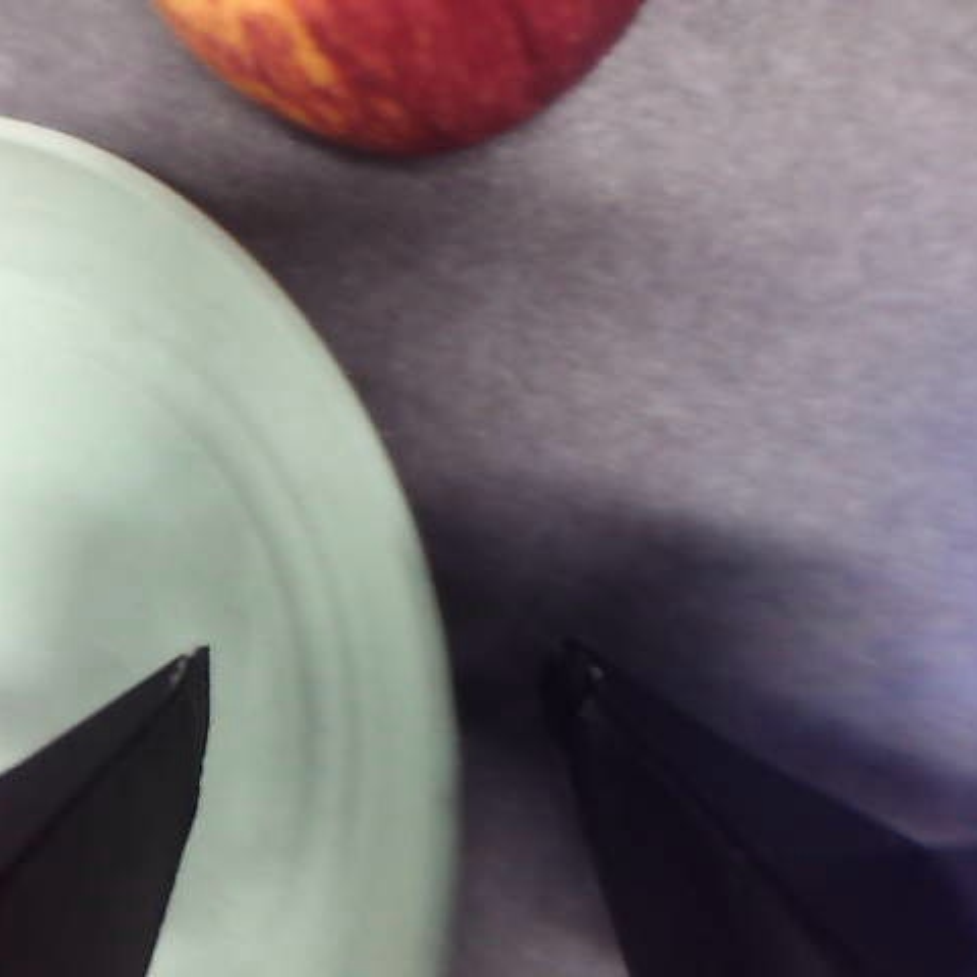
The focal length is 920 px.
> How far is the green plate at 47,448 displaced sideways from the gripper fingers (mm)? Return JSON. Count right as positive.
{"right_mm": -60}
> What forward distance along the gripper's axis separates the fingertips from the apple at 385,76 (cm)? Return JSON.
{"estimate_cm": 0.7}
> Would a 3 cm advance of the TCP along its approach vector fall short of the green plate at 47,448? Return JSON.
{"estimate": true}
